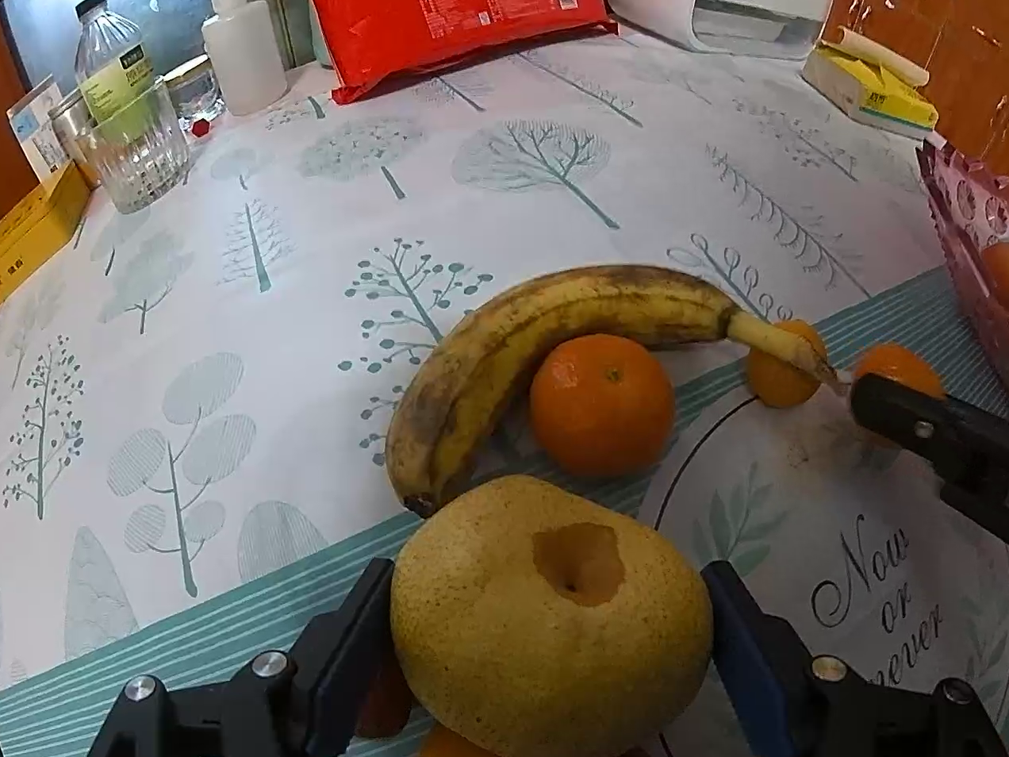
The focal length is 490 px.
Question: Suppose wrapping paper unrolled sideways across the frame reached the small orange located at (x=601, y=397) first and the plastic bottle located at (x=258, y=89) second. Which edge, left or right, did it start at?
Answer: right

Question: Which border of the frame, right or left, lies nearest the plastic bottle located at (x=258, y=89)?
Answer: left

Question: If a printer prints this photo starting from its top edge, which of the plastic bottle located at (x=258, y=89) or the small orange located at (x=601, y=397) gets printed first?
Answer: the plastic bottle

